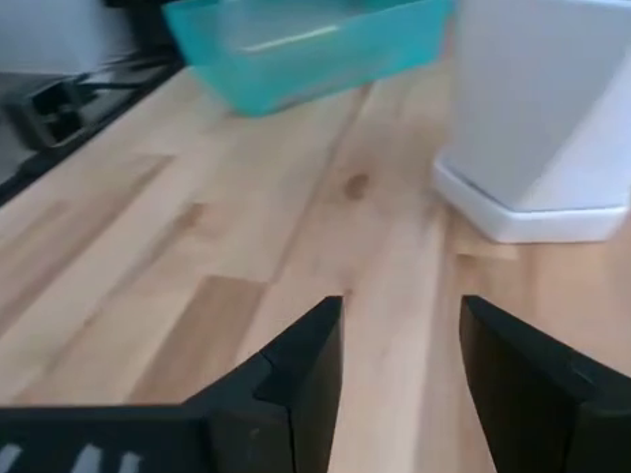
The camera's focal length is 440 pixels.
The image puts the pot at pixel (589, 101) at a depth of 7 inches.
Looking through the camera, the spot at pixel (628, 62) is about 7 inches away.
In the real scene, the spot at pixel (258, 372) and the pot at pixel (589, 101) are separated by 8 inches, point to point.
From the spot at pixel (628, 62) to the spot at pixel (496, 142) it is 3 inches.
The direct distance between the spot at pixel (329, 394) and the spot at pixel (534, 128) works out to 7 inches.
